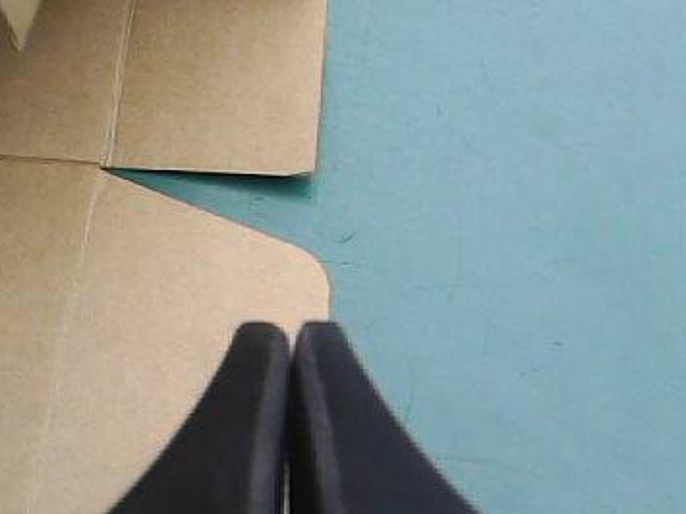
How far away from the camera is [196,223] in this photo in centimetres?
38.1

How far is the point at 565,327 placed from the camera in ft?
1.25

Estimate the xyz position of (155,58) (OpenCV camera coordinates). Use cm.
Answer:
(-8.1, -8.6, 40.4)

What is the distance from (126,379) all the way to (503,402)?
0.14 m

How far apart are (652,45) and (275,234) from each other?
0.19 m

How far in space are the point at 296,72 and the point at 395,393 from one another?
0.468 feet

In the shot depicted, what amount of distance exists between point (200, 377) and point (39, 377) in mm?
58

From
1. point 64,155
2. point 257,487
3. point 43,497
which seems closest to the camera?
point 257,487

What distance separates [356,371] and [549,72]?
13.55 inches

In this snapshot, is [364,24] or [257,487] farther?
[364,24]

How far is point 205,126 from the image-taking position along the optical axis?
397 millimetres

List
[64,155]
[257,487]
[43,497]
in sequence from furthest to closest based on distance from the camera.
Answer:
[64,155] → [43,497] → [257,487]

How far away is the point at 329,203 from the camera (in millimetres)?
391

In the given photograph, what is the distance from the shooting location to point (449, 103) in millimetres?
413

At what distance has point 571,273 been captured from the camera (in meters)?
0.39

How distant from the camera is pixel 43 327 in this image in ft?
1.18

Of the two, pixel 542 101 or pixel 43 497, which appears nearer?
pixel 43 497

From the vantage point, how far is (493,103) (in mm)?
415

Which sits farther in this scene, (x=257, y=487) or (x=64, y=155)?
(x=64, y=155)

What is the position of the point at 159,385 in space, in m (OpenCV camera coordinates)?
(-0.067, 0.047, 0.355)

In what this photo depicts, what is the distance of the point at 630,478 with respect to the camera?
36.2 centimetres

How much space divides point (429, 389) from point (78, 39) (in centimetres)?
20.8

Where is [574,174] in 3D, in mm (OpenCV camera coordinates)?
(96, -35, 405)
